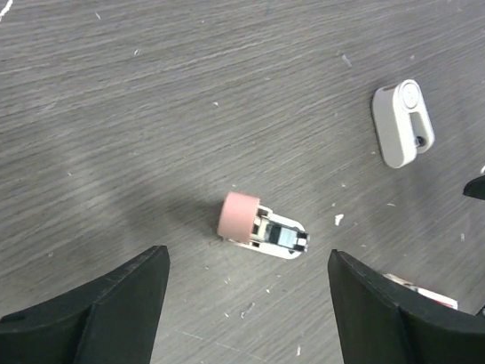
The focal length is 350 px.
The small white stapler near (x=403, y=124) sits 28 cm from the camera.
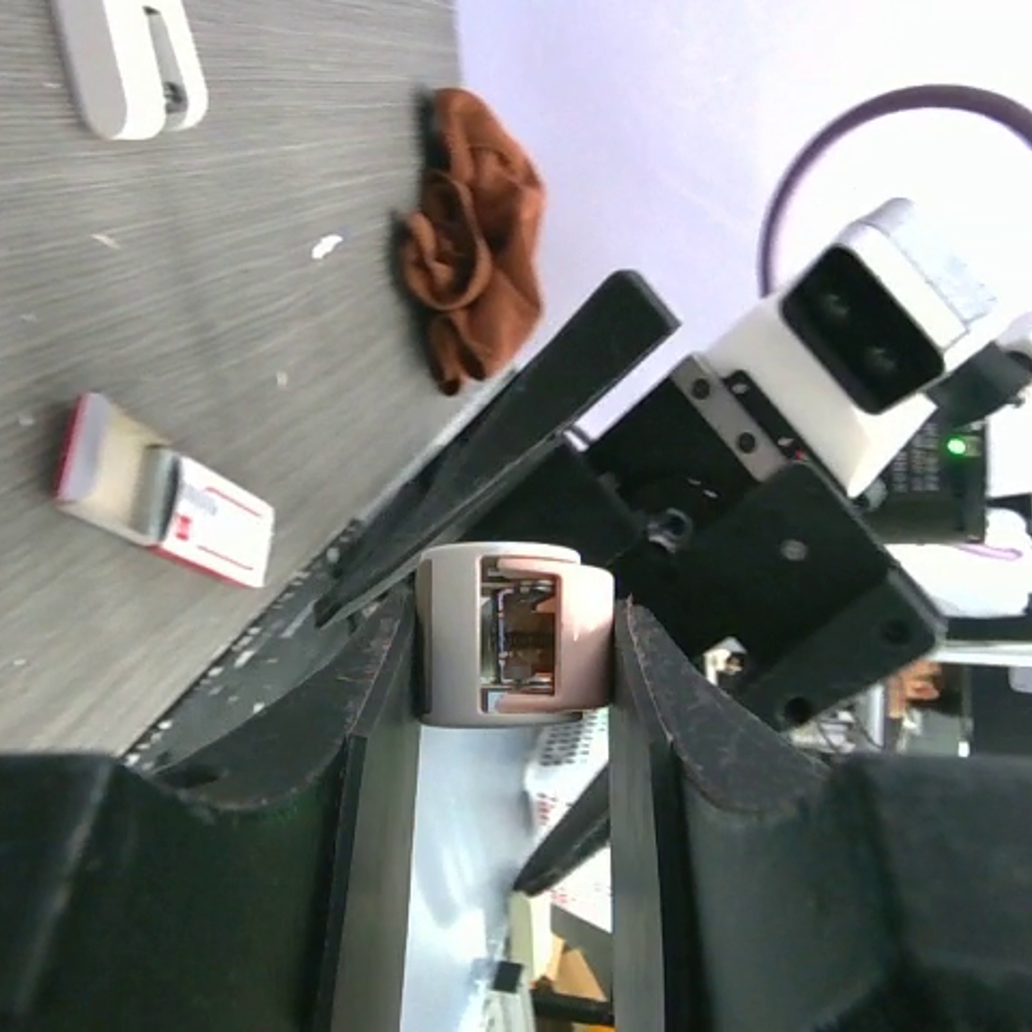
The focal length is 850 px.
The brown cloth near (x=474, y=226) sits 57 cm from the camera.
